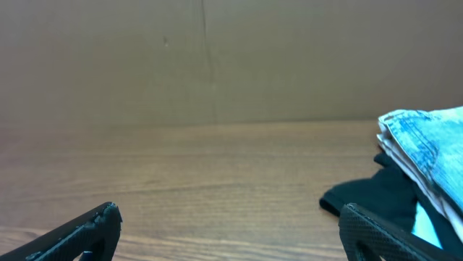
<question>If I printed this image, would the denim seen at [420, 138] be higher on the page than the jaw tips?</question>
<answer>yes</answer>
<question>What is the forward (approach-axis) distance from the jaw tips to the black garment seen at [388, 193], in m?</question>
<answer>roughly 0.196 metres</answer>
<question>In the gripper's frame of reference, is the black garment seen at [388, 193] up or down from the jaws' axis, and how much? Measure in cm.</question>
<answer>down: 15.0 centimetres</answer>
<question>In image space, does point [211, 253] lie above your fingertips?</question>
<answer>no</answer>
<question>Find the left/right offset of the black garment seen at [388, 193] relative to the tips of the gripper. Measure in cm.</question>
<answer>right: 22.6 centimetres</answer>
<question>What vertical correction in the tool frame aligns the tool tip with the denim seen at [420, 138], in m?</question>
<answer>down: 0.088 metres</answer>
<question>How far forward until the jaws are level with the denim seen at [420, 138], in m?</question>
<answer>roughly 0.248 metres</answer>
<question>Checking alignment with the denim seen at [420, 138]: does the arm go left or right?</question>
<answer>right</answer>
